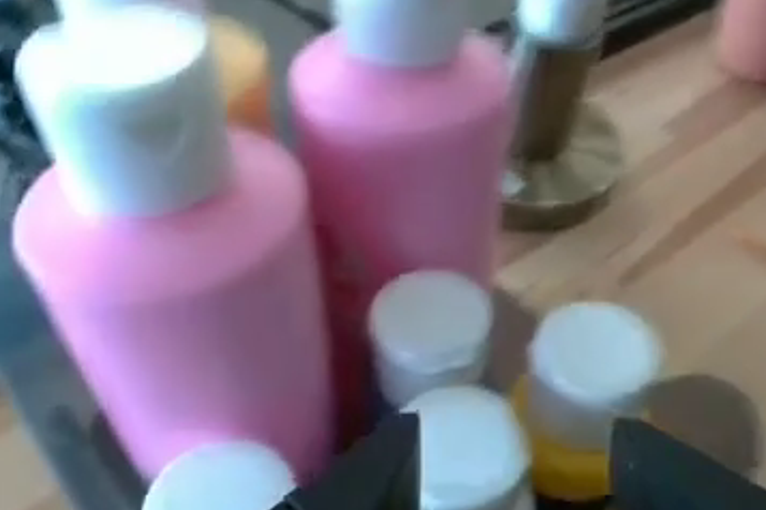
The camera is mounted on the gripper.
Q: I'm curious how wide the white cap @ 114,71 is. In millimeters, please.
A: ~26 mm
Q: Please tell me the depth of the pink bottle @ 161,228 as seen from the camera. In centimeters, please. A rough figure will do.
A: ~11 cm
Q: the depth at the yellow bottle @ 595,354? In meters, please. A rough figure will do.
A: ~0.15 m
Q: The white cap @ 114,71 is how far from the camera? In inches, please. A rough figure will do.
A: ~4 in
